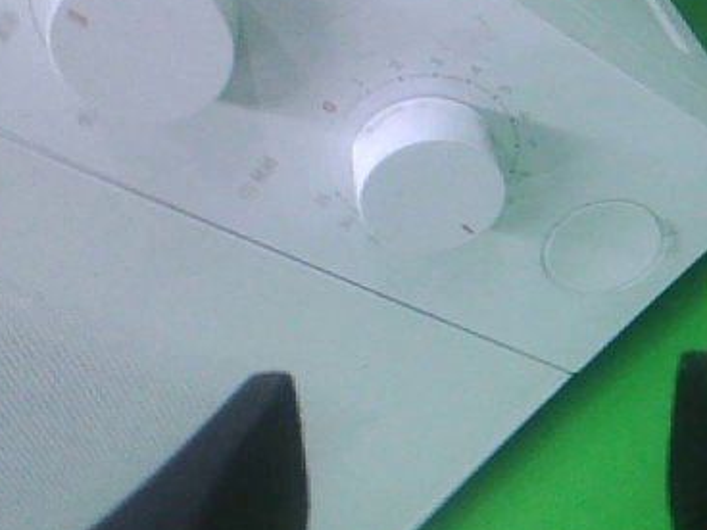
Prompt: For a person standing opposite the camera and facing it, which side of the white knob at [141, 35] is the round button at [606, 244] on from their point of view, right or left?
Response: Left.

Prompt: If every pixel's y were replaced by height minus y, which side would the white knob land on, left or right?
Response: Left.

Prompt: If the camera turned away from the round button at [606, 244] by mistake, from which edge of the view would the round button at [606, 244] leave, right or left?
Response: Right.

